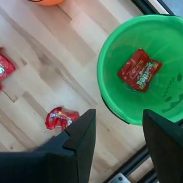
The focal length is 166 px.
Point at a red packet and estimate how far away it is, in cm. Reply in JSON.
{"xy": [139, 68], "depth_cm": 36.0}
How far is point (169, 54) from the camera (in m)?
0.32
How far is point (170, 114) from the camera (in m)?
0.26
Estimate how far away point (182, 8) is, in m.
1.19
